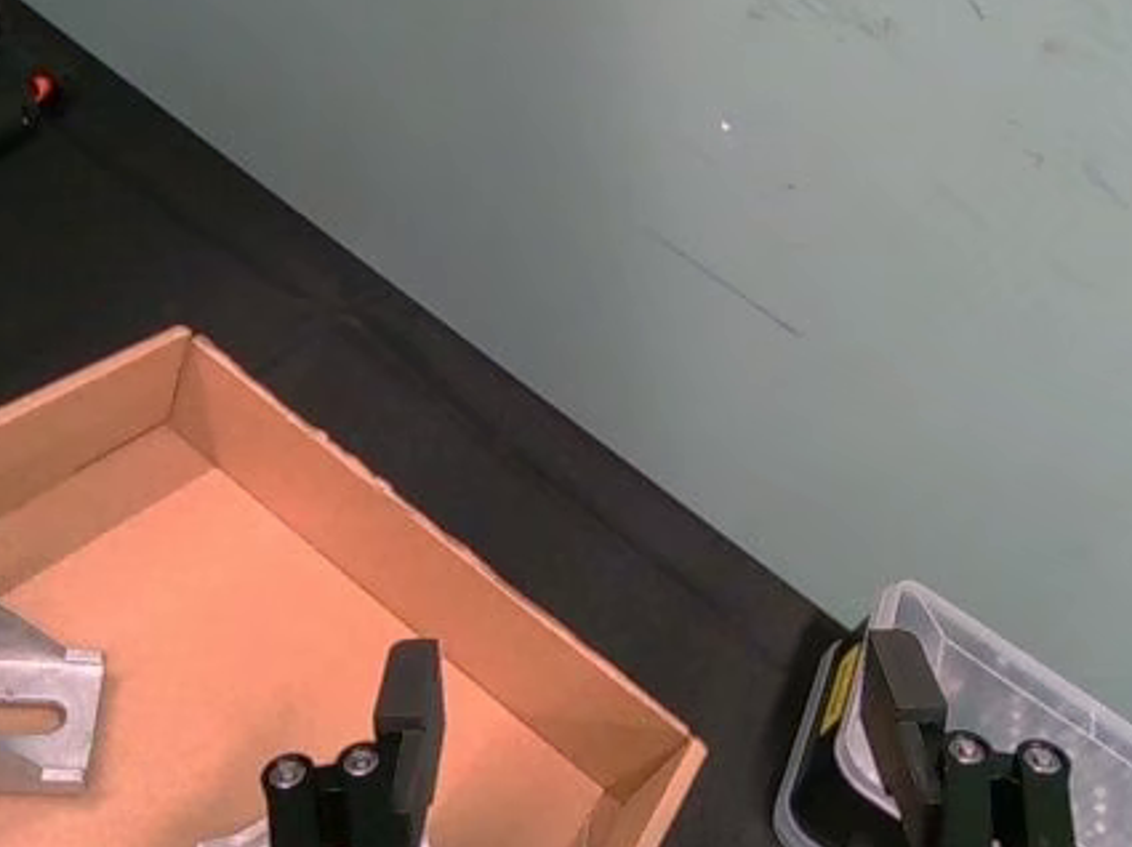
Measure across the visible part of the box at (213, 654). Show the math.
True span ≈ 13.6 cm
Endpoints: (213, 350), (213, 835)
Span in pixels = 835 - 350 = 485 px
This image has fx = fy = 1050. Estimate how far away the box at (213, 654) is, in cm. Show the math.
Depth = focal length × true span / span in pixels = 1050 × 13.6 / 485 = 29.4 cm
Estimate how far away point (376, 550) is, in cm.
31.9
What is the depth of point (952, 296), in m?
0.61
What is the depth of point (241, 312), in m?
0.40
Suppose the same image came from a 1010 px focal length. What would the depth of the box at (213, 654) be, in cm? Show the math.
Depth = focal length × true span / span in pixels = 1010 × 13.6 / 485 = 28.3 cm
